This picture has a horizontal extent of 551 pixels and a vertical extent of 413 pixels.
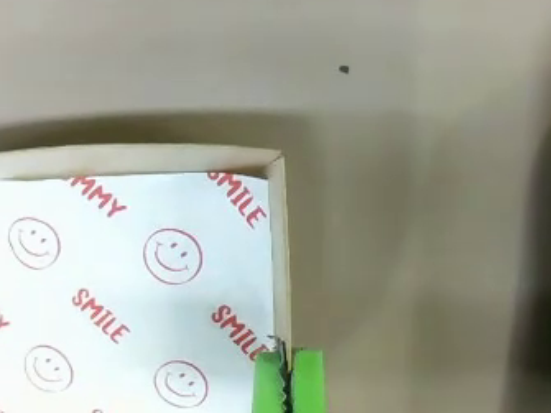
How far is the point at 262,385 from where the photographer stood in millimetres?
134

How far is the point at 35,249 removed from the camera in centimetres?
16.7

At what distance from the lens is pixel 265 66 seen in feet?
0.519

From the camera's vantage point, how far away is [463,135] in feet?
0.519

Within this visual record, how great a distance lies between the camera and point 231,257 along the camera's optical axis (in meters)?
0.164

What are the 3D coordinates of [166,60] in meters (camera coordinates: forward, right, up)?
(0.160, -0.030, 0.041)

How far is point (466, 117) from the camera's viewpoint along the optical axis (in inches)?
6.19

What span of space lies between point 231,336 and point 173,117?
64 mm

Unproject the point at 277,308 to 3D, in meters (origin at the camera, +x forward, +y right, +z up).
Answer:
(0.165, 0.000, -0.028)

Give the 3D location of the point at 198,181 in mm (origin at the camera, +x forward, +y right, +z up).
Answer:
(159, -21, 7)

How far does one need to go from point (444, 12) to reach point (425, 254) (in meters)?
0.068

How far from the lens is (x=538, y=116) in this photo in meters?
0.155

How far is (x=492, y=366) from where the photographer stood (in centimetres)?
17.5

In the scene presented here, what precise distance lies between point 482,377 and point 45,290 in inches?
5.45

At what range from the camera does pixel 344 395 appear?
0.181m

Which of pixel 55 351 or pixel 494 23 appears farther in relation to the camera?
pixel 55 351

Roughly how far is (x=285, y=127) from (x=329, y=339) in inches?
2.55

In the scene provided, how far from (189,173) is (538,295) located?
0.109 metres

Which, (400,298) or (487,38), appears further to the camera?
(400,298)

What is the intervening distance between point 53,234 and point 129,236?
24 mm
